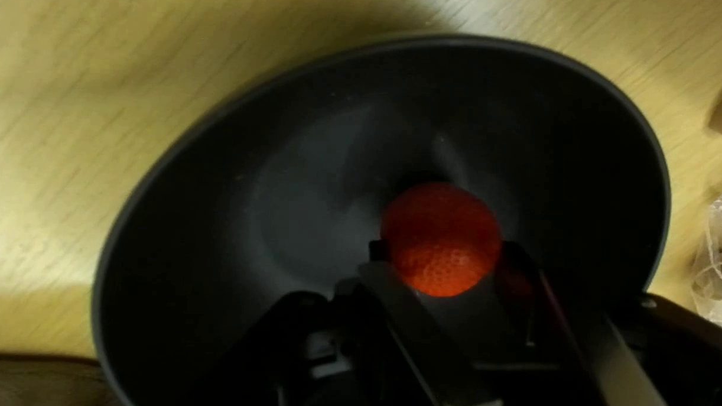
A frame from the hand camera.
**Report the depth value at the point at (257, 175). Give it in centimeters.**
16.0 cm.

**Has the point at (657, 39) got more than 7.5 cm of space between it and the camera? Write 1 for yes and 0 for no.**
1

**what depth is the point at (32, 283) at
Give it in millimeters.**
Roughly 174 mm from the viewpoint.

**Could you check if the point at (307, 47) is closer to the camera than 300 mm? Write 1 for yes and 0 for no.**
1

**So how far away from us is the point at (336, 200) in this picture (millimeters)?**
I'd estimate 176 mm.

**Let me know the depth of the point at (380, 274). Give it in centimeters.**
I'd estimate 13.2 cm.

